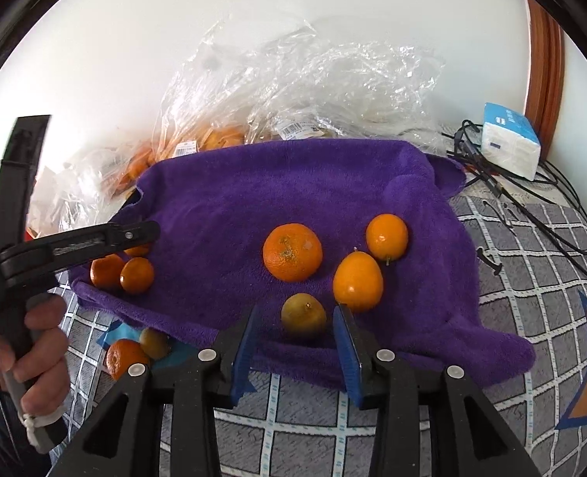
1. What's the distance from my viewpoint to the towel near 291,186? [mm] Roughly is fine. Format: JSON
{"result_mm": 242}
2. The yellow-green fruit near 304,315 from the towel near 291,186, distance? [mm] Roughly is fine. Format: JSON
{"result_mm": 153}
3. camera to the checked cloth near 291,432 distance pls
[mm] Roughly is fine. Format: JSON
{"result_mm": 107}
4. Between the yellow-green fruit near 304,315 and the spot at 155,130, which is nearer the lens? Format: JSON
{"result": "yellow-green fruit near 304,315"}
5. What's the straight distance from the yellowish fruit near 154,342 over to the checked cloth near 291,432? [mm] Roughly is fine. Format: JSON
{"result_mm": 112}
